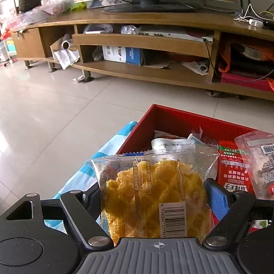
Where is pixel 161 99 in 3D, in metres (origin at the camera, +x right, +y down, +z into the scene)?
(0.116, -0.179, 0.939)

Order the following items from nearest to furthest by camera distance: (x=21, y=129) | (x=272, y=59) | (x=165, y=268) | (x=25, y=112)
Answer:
(x=165, y=268) → (x=272, y=59) → (x=21, y=129) → (x=25, y=112)

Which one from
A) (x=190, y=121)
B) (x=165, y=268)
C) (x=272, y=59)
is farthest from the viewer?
(x=272, y=59)

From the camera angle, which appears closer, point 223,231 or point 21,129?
point 223,231

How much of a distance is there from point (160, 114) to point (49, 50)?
1.209 meters

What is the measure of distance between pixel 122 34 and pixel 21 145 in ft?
2.214

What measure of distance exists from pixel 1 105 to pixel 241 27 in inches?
56.32

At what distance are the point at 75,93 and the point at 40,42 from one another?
51.8 centimetres

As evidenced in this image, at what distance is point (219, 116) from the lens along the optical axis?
0.821 meters

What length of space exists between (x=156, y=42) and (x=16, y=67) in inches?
60.52

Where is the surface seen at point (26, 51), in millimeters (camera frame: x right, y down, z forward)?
(-875, -651, 1281)

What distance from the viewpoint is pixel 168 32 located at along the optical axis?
2.372 feet

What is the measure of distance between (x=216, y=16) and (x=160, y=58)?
0.359 m

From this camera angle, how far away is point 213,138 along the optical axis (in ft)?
1.114

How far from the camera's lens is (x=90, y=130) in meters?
0.846

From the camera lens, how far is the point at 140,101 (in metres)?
0.942

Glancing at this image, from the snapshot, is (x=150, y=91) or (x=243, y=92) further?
(x=150, y=91)

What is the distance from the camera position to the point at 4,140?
0.867 m

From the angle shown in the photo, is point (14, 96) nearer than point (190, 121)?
No

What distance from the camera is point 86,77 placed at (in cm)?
111.7

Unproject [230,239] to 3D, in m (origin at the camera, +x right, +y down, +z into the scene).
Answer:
(0.032, 0.036, 0.058)

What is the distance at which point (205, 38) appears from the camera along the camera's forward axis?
26.10 inches

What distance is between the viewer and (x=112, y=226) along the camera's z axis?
0.389ft
